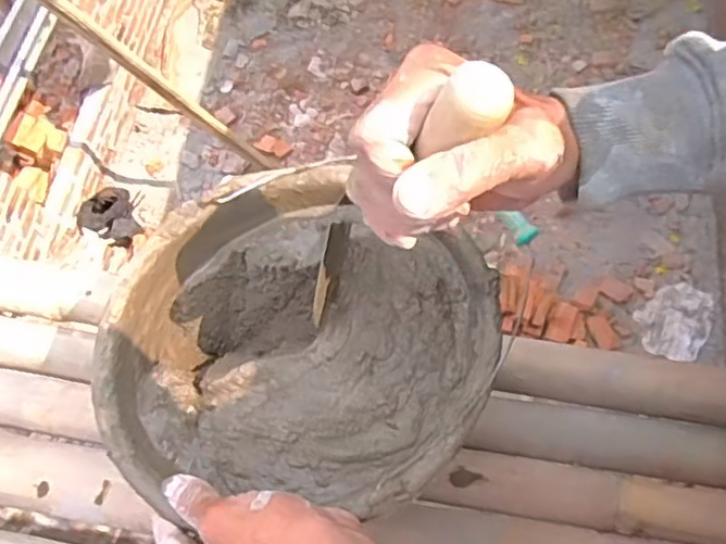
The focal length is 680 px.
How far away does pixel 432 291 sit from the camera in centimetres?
48.8

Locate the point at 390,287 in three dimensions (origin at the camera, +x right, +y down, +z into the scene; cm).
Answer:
(2.0, 1.1, 48.4)

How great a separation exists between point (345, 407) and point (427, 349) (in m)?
0.072

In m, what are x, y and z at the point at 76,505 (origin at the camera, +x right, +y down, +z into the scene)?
(-0.259, 0.211, 0.612)

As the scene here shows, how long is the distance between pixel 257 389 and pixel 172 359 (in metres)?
0.099

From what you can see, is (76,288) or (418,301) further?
(76,288)

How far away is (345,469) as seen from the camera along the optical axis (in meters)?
0.470

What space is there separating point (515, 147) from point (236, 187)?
0.275m

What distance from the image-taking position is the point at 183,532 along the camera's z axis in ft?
1.417

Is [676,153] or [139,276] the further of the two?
[139,276]

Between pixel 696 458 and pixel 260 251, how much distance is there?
0.446m

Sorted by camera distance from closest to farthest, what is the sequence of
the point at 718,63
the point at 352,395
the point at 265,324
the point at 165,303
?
the point at 718,63
the point at 352,395
the point at 165,303
the point at 265,324

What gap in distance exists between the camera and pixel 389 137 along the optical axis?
0.302 meters

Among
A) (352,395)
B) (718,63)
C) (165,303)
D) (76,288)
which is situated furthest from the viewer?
(76,288)

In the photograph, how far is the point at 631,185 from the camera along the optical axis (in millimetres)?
350

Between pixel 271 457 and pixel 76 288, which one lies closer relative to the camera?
pixel 271 457

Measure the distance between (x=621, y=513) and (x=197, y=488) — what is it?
39.1 cm

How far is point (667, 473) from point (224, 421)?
16.42 inches

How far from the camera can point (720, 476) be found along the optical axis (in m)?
0.629

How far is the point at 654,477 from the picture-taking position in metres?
0.635

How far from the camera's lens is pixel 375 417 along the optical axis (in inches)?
18.48

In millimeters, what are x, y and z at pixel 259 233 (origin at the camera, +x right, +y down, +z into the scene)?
(-85, -31, 556)

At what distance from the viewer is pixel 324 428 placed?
0.471 metres
